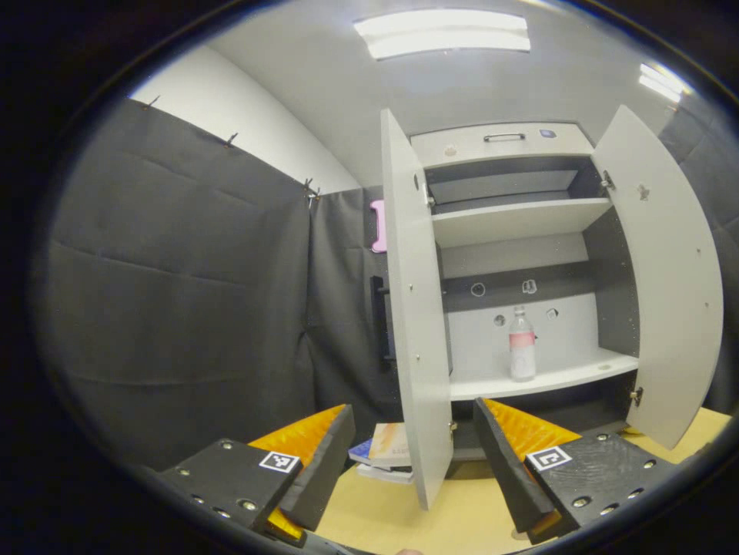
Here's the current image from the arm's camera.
So how far away from us is pixel column 326, row 139 in this picture, in inches?

roughly 89.0 inches

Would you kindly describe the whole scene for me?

Two black and orange gripper fingers reach in from the bottom of a round fisheye view, towards a pale cabinet with both doors open. A clear bottle with a pink and white label stands on one of its shelves, and some books or booklets lie beside the left door. Dark curtains hang around the area, beneath a pale ceiling with bright lights.

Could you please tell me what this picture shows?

It shows a wide-angle view from a gripper facing an open cabinet on a light wooden surface, with dark curtains around it.

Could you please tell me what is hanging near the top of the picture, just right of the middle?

It is a bright, long ceiling light.

